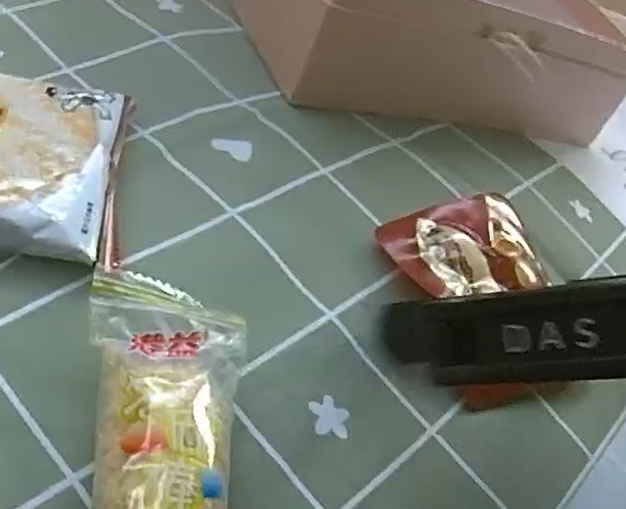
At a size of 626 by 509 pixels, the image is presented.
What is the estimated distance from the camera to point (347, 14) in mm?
283

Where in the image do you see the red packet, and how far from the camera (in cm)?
(461, 246), 25.7 cm

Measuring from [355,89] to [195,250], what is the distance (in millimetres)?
124

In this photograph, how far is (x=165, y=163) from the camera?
9.98 inches

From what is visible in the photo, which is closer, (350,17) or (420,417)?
(420,417)

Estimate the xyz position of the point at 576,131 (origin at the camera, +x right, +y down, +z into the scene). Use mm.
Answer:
(149, -71, 389)

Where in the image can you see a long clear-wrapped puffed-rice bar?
[161,474]

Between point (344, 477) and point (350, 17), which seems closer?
point (344, 477)

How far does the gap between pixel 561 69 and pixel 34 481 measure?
1.013 feet

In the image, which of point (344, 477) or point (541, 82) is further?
point (541, 82)

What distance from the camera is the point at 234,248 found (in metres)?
0.237

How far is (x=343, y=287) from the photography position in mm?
244

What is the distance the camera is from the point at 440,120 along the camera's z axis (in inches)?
13.60

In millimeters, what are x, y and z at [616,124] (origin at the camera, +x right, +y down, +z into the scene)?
(199, -88, 444)

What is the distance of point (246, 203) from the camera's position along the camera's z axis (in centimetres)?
25.4

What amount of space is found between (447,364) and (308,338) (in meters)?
0.064

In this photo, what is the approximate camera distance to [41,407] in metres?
0.173

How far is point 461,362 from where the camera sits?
0.167 m

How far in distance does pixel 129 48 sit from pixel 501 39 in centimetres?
16.4
